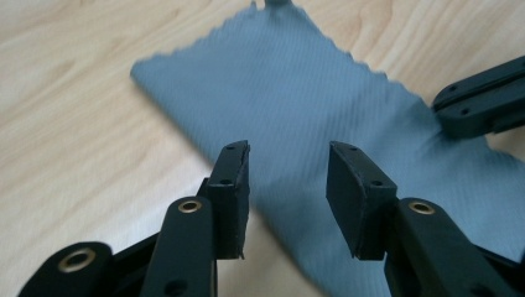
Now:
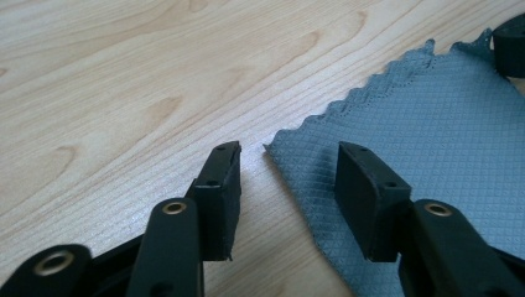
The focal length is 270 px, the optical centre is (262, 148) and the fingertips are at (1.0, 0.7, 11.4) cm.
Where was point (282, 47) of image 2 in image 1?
[151, 21]
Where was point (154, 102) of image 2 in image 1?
[52, 67]
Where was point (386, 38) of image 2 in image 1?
[227, 6]
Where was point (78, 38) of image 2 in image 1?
out of view
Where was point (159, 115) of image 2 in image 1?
[56, 76]
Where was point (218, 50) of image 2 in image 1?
[103, 28]
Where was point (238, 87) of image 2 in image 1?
[118, 49]
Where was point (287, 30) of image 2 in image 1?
[156, 10]
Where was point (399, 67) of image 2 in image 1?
[232, 21]
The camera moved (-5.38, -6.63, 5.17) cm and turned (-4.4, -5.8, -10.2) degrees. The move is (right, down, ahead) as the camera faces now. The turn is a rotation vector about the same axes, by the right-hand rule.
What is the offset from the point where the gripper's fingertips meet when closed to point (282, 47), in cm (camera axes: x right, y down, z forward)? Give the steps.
In image 1: (151, 21)
Lens distortion: small
With the camera's turn undone = (151, 21) rotated by (4.4, 5.8, 10.2) degrees = (204, -16)
Disparity in x = 204 - 282 = -78 px
Pixels from centre = 204 - 262 = -58 px
Depth = (focal length * move right - pixels from centre * move ahead) / disparity = (270 * (-5.38) - (-58) * 5.17) / (-78) = (-1452.6 - (-299.86)) / (-78) = -1152.74 / (-78) = 14.8 cm
Right of the camera = (x - centre x) * depth / focal length = (282 - 262) * 14.8 / 270 = 1.1 cm
Down from the camera = (y - centre y) * depth / focal length = (47 - 148) * 14.8 / 270 = -5.5 cm
From the fingertips = (right, down, depth) - fingertips = (1.1, -5.5, 14.8) - (1.0, 0.7, 11.4) = (0.1, -6.2, 3.4) cm
Would the fingertips close on that exact spot? no
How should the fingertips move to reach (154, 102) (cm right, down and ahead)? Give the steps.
In image 1: (52, 67)
Lens distortion: small
With the camera's turn undone = (52, 67) rotated by (4.4, 5.8, 10.2) degrees = (105, 18)
Disparity in y = 18 - 102 = -84 px
Pixels from centre = 18 - 148 = -130 px
Depth = (focal length * move down - pixels from centre * move ahead) / disparity = (270 * (-6.63) - (-130) * 5.17) / (-84) = (-1790.1 - (-672.1)) / (-84) = -1118 / (-84) = 13.3 cm
Right of the camera = (x - centre x) * depth / focal length = (154 - 262) * 13.3 / 270 = -5.3 cm
Down from the camera = (y - centre y) * depth / focal length = (102 - 148) * 13.3 / 270 = -2.3 cm
From the fingertips = (right, down, depth) - fingertips = (-5.3, -2.3, 13.3) - (1.0, 0.7, 11.4) = (-6.3, -3.0, 1.9) cm
Would the fingertips close on that exact spot? no
